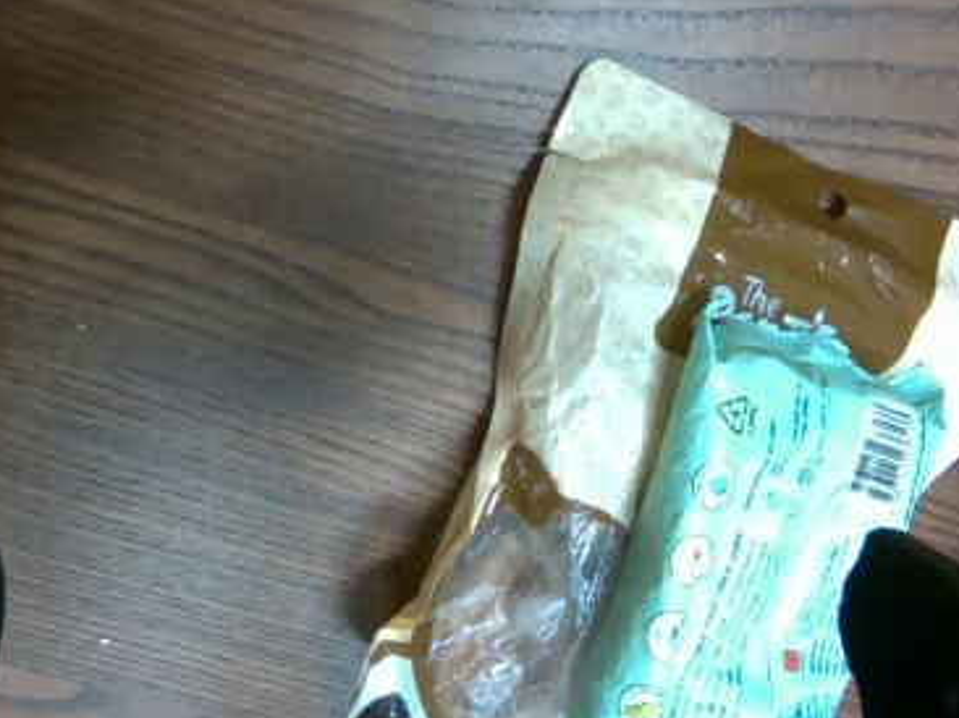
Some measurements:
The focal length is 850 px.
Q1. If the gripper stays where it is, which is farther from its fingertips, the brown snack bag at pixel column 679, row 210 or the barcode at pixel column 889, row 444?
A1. the barcode

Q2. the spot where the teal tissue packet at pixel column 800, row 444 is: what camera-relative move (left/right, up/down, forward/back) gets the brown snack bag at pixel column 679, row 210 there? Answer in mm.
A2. right: 27 millimetres, then down: 58 millimetres, then back: 9 millimetres

